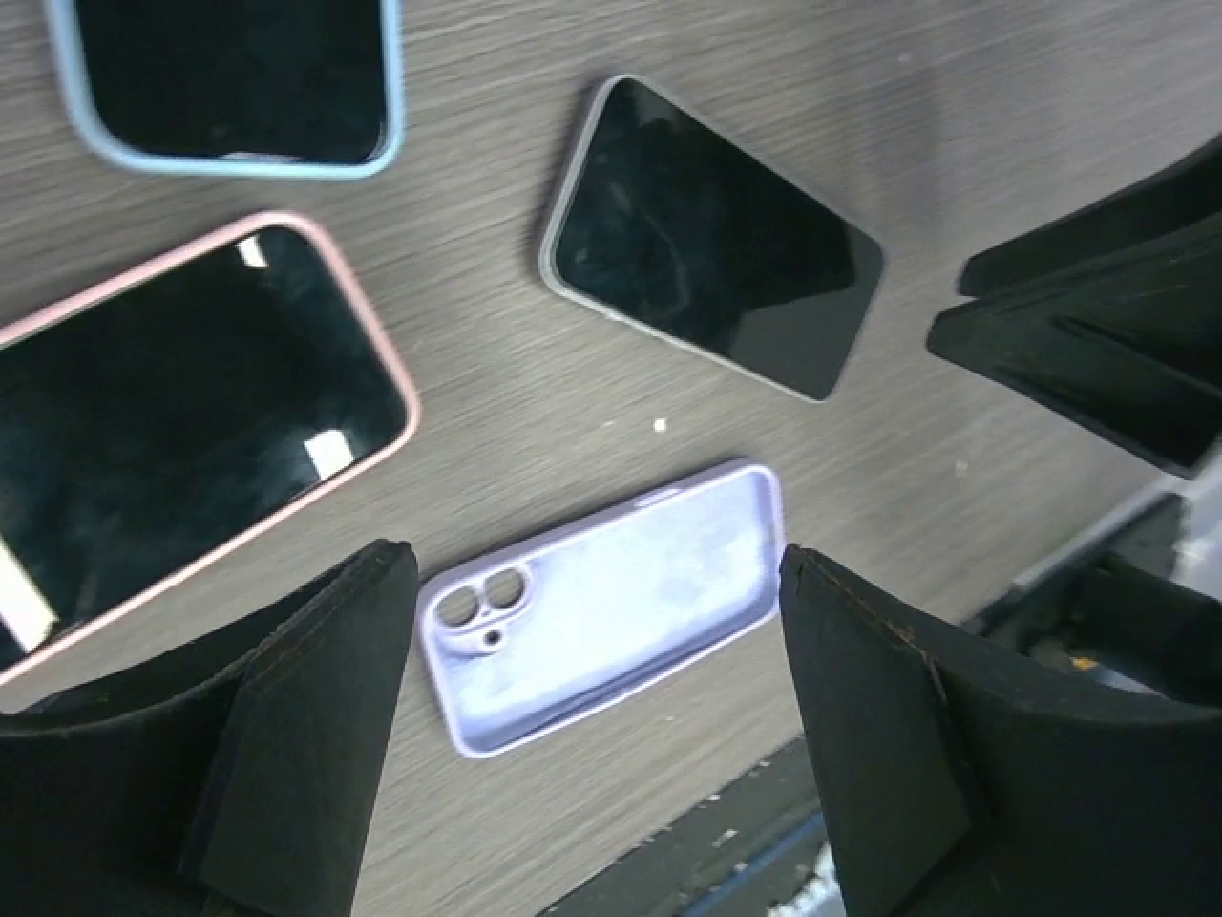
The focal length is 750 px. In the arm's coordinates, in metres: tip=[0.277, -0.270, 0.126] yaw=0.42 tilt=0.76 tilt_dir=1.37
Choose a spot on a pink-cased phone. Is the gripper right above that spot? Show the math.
Pink-cased phone: at (20, 591)
Spot straight below the gripper: (432, 435)
Error right in the image: about -0.112 m
Error up in the image: about -0.025 m
Image right, in the arm's axes = (cos(yaw), sin(yaw)) = (cos(0.42), sin(0.42)) = (0.913, 0.408)
Image up, in the arm's axes = (-sin(yaw), cos(yaw)) = (-0.408, 0.913)
Move = error right * image right + error up * image up = -0.112 * (0.913, 0.408) + (-0.025) * (-0.408, 0.913) = (-0.092, -0.069) m
Target = tip + move = (0.277, -0.270) + (-0.092, -0.069) = (0.185, -0.339) m
Length of the move = sqrt((-0.092)^2 + (-0.069)^2) = 0.115 m
Lined up (within 0.02 m)? 0.115 >= 0.02, so no
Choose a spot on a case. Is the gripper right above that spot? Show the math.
Case: at (634, 591)
Spot straight below the gripper: (432, 435)
Error right in the image: about 0.076 m
Error up in the image: about -0.071 m
Image right, in the arm's axes = (cos(yaw), sin(yaw)) = (cos(0.42), sin(0.42)) = (0.913, 0.408)
Image up, in the arm's axes = (-sin(yaw), cos(yaw)) = (-0.408, 0.913)
Move = error right * image right + error up * image up = 0.076 * (0.913, 0.408) + (-0.071) * (-0.408, 0.913) = (0.098, -0.034) m
Target = tip + move = (0.277, -0.270) + (0.098, -0.034) = (0.375, -0.304) m
Length of the move = sqrt(0.098^2 + (-0.034)^2) = 0.104 m
Lined up (within 0.02 m)? 0.104 >= 0.02, so no
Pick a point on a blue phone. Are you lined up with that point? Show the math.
Blue phone: at (184, 86)
Spot straight below the gripper: (432, 435)
Error right in the image: about -0.059 m
Error up in the image: about 0.095 m
Image right, in the arm's axes = (cos(yaw), sin(yaw)) = (cos(0.42), sin(0.42)) = (0.913, 0.408)
Image up, in the arm's axes = (-sin(yaw), cos(yaw)) = (-0.408, 0.913)
Move = error right * image right + error up * image up = -0.059 * (0.913, 0.408) + 0.095 * (-0.408, 0.913) = (-0.093, 0.063) m
Target = tip + move = (0.277, -0.270) + (-0.093, 0.063) = (0.184, -0.207) m
Length of the move = sqrt((-0.093)^2 + 0.063^2) = 0.112 m
Lined up (within 0.02 m)? 0.112 >= 0.02, so no
